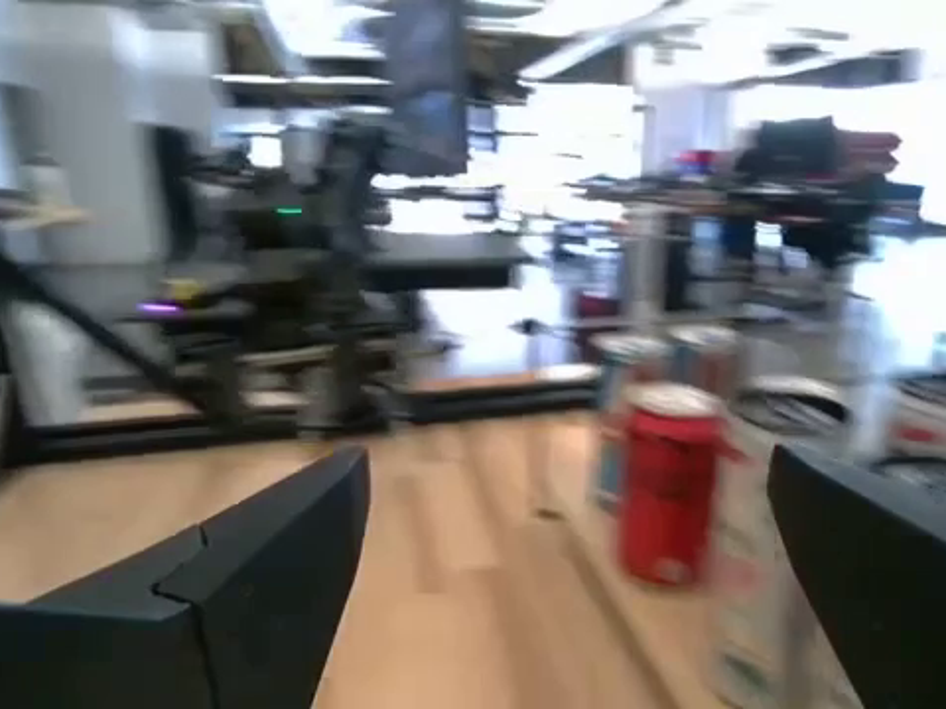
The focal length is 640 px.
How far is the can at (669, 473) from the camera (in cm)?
40.8
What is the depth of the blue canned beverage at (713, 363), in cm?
50.2
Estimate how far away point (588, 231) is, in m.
5.038
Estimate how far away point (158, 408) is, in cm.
81.0
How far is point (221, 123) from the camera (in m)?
4.561
